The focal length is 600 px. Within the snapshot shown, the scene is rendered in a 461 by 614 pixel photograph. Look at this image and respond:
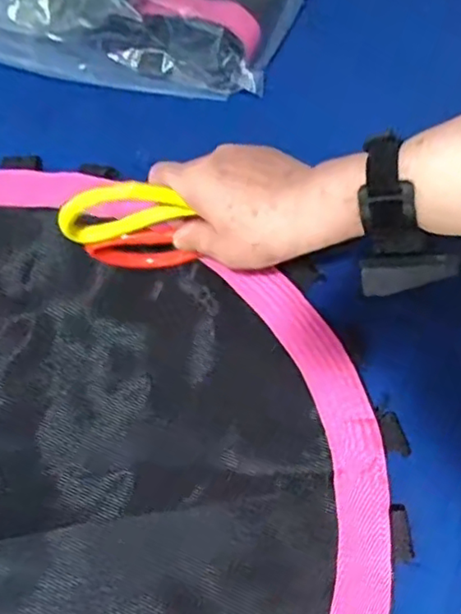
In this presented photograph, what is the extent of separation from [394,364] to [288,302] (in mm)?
99

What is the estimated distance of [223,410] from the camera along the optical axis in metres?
0.46

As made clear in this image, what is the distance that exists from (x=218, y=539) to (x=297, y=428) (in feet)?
0.33

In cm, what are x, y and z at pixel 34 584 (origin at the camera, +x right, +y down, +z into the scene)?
(-13.4, 19.6, 41.3)

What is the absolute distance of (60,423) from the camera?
48.3cm

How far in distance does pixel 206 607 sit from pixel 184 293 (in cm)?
25.5

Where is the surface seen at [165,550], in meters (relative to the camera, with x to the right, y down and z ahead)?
(-0.045, 0.174, 0.408)

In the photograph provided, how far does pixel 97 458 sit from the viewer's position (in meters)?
0.46

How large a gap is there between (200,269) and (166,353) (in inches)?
3.04

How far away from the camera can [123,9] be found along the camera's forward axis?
2.082ft

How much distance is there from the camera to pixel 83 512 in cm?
43.4

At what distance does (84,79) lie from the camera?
2.277ft

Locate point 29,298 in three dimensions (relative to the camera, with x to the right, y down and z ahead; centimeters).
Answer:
(-16.2, 0.3, 55.5)

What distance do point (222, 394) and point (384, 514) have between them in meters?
0.16

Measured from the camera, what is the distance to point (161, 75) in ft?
2.24

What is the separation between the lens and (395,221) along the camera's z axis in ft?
1.26

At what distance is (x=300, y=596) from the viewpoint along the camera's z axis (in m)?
0.37

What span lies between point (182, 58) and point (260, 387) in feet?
1.17
